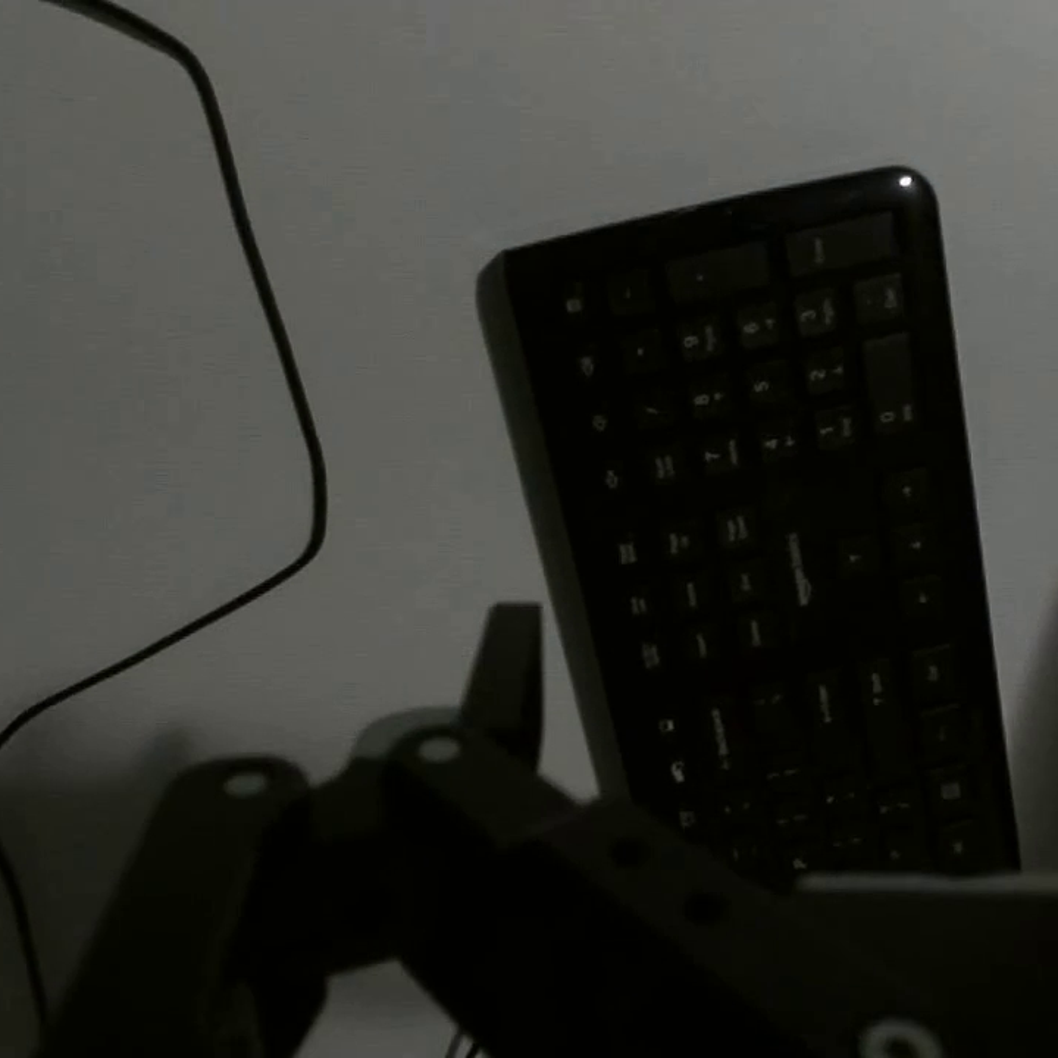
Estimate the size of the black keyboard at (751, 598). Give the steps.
Actual size ≈ 24.2 cm
Endpoints: (701, 206), (788, 879)
Apparent size = sqrt((788 - 701)^2 + (879 - 206)^2) = 679 px
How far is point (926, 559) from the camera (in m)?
0.370
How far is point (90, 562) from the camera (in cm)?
39.7
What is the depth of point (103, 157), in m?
0.354
